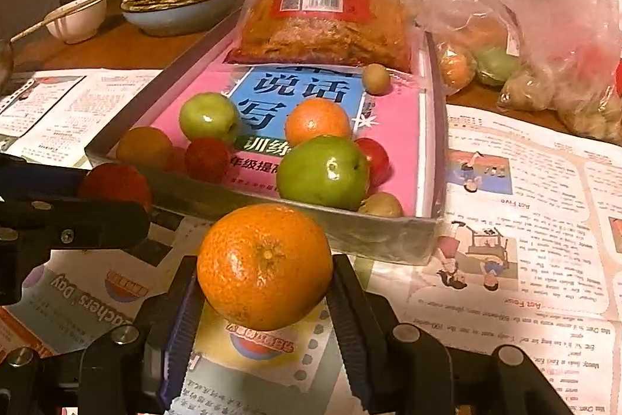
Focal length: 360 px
Would the red round fruit at pixel [207, 154] have a bigger row number than the mandarin at pixel [265, 263] in an image array where row 0 is the top?
Options: yes | no
no
Which side of the green fruit at pixel [328, 170], right or left from the camera's view, is farther from the red round fruit at pixel [207, 154] for a hand to reach in?
Options: right | left
right
A scanner reads this picture one horizontal line at a time, beginning with the top line. Which of the green fruit at pixel [328, 170] or the mandarin at pixel [265, 263] does it reach first?
Options: the mandarin | the green fruit
the green fruit
A helper must lay a rope straight from the camera to one object. Which requires the longest rope, the mandarin at pixel [265, 263] or the red round fruit at pixel [207, 154]?
Options: the red round fruit | the mandarin
the red round fruit
Told to pick the object farther right in the photo, which should the robot choose: the green fruit at pixel [328, 170] or the red round fruit at pixel [207, 154]?
Options: the red round fruit | the green fruit
the green fruit
